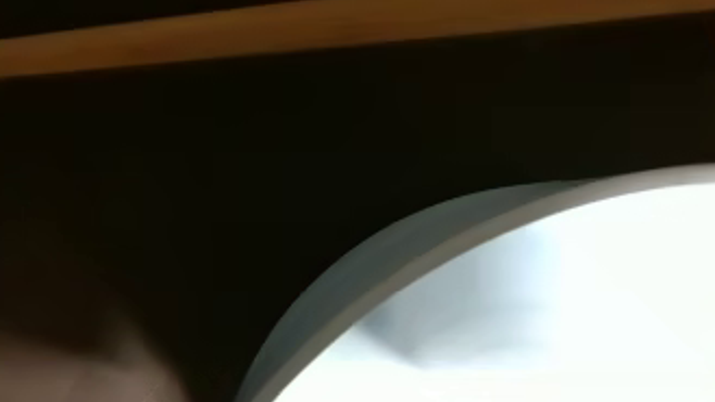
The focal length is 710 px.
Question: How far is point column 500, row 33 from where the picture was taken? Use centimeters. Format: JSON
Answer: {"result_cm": 11.4}

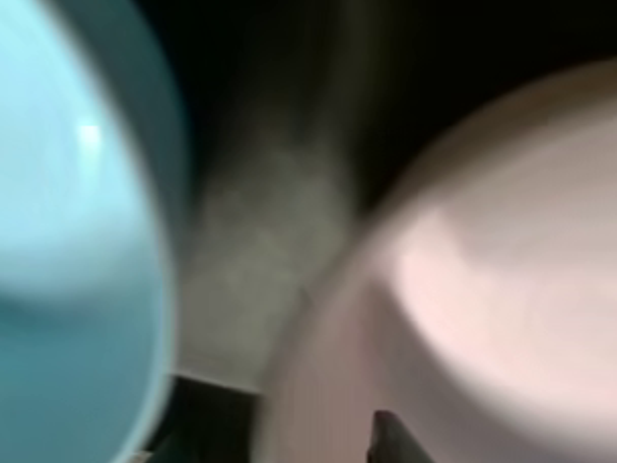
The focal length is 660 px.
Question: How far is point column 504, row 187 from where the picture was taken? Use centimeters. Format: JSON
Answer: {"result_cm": 11.7}

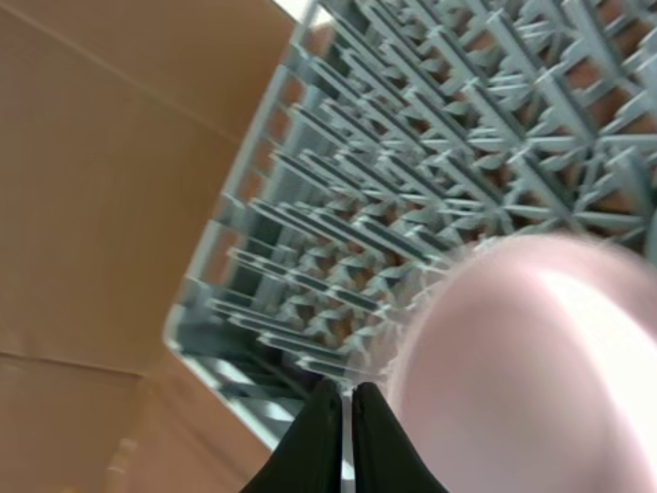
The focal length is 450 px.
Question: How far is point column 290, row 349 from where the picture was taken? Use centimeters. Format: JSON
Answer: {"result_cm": 42.5}

